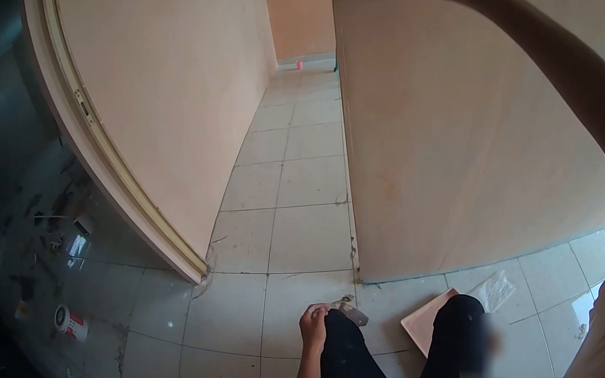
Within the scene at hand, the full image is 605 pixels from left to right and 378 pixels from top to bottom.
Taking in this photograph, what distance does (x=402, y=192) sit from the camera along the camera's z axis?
0.61 m

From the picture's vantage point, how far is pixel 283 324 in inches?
38.52

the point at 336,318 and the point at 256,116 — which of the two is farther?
the point at 256,116

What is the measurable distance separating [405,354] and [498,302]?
444 mm

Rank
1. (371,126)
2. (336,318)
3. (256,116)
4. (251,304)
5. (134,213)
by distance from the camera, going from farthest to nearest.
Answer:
1. (256,116)
2. (251,304)
3. (134,213)
4. (336,318)
5. (371,126)

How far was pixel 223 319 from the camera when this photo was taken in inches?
39.92

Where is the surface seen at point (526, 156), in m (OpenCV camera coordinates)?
(0.616, -0.090, 0.535)

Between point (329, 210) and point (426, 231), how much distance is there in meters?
0.66

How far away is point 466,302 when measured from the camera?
599mm

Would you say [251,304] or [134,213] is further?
[251,304]

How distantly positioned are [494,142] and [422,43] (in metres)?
0.33

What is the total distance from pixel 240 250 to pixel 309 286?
1.302 ft

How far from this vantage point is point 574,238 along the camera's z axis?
79.7cm

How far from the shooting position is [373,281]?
1026mm

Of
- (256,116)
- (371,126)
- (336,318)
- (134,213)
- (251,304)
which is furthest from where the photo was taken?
(256,116)

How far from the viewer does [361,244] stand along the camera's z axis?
2.670 feet

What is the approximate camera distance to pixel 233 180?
63.34 inches

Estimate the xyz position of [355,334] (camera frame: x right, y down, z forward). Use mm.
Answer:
(133, 417, 660)

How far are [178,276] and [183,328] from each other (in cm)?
30.7

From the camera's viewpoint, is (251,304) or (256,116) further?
(256,116)

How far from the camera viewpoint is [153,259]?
3.941ft

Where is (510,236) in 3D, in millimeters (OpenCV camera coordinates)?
(795, 197, 784)

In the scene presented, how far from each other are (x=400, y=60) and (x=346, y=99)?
12.2 cm
